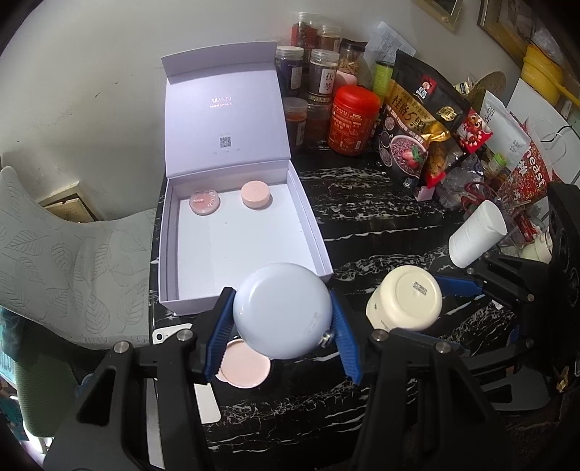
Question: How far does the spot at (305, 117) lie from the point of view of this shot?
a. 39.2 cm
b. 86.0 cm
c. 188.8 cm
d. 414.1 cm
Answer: a

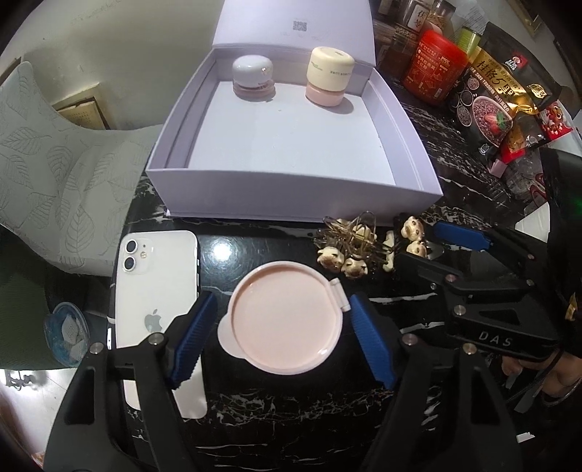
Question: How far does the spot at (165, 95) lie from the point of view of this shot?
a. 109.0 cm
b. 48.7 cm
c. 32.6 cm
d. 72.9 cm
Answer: b

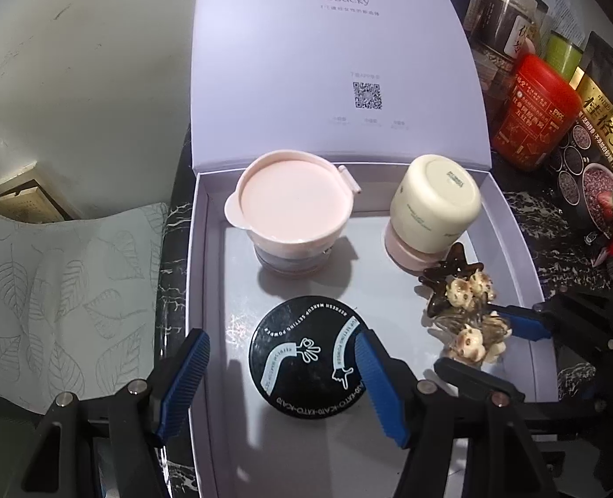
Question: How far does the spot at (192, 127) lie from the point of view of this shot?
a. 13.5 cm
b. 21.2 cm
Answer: a

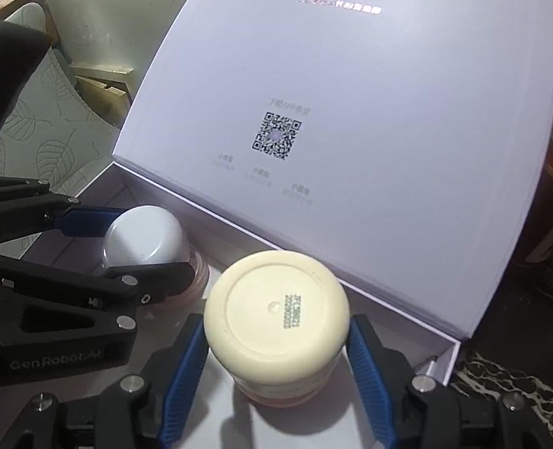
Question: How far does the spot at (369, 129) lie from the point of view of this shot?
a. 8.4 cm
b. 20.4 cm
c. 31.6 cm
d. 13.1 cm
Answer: d

